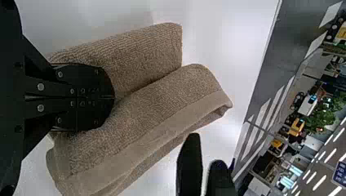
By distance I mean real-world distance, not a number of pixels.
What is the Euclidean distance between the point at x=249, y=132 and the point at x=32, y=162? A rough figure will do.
approx. 4.8 m
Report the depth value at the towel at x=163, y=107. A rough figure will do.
approx. 0.2 m
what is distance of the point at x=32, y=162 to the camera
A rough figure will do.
approx. 0.2 m
